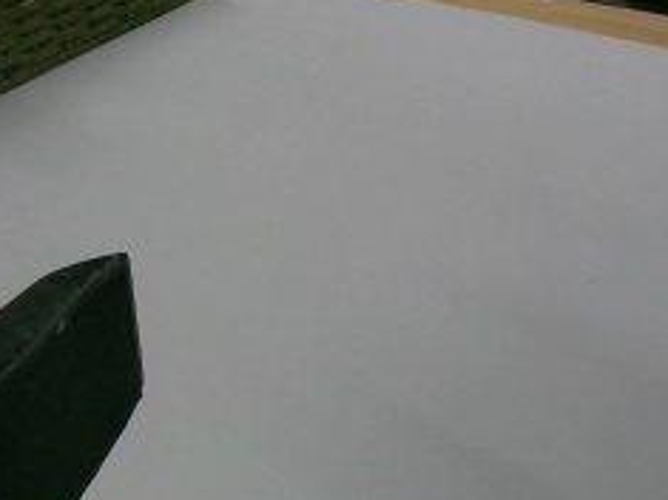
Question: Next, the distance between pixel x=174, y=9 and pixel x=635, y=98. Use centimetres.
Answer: 37.4 cm or so.

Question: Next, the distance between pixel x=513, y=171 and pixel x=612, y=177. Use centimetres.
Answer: 4.9 cm or so.

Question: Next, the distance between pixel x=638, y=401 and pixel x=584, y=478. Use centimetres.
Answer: 3.7 cm or so.

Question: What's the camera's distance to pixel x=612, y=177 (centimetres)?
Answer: It's 30.1 cm away.

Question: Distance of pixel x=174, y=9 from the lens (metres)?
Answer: I'd estimate 0.525 m.

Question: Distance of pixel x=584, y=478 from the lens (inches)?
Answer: 7.7 in.

